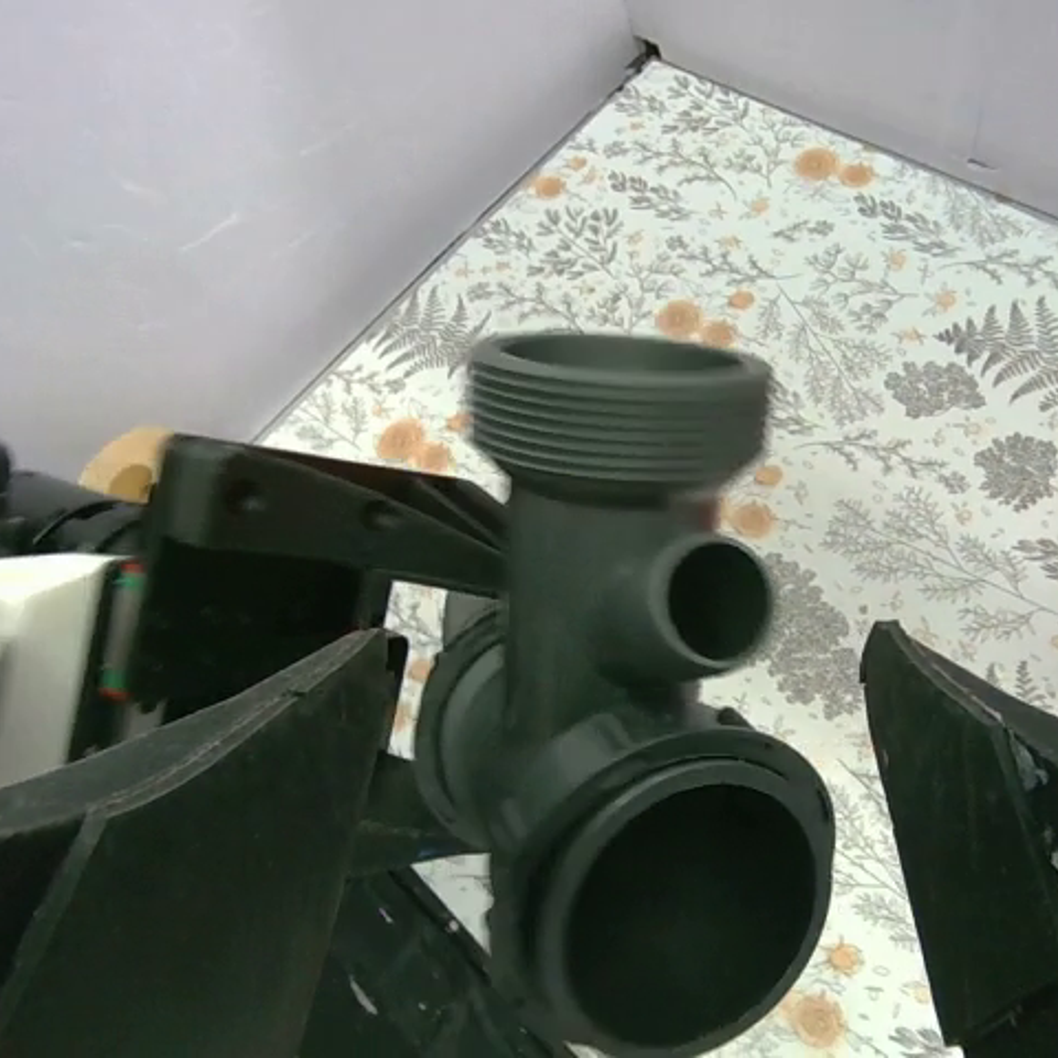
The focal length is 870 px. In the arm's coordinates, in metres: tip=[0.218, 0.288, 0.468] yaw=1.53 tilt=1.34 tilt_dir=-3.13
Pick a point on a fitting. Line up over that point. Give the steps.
Fitting: at (622, 662)
Where the gripper would land: (636, 664)
Gap right in the image ≈ -0.004 m
Gap up in the image ≈ 0.002 m
Image right, in the arm's axes = (cos(yaw), sin(yaw)) = (cos(1.53), sin(1.53)) = (0.041, 0.999)
Image up, in the arm's axes = (-sin(yaw), cos(yaw)) = (-0.999, 0.041)
Move = gap right * image right + gap up * image up = -0.004 * (0.041, 0.999) + 0.002 * (-0.999, 0.041) = (-0.002, -0.004) m
Goal = tip + move = (0.218, 0.288) + (-0.002, -0.004) = (0.216, 0.284) m
Distance to move = sqrt((-0.002)^2 + (-0.004)^2) = 0.004 m
Already lined up (within 0.02 m)? 0.004 < 0.02, so yes
